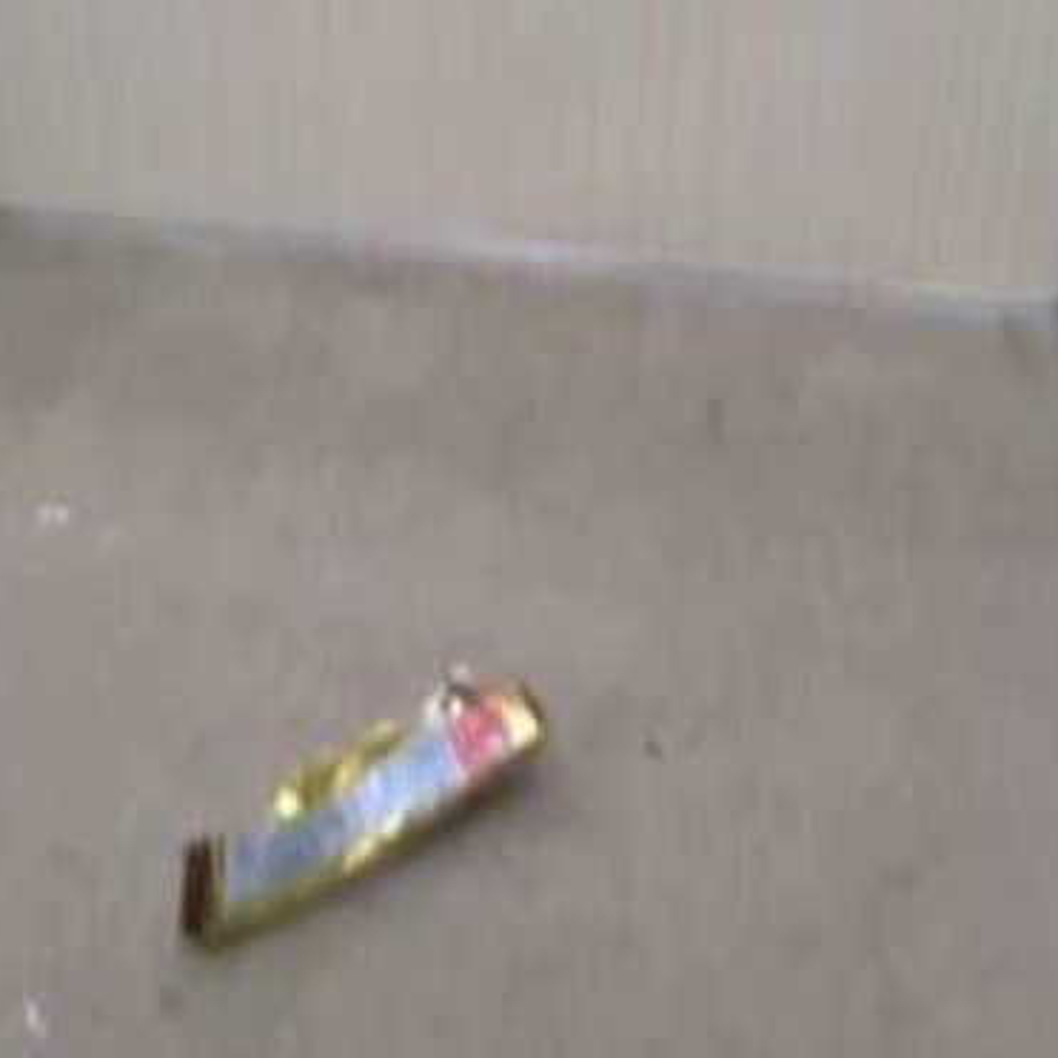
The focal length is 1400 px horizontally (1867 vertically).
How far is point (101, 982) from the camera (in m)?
0.625
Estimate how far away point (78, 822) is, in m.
0.705
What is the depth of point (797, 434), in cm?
100.7
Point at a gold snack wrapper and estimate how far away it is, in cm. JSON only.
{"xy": [366, 808], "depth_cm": 67.5}
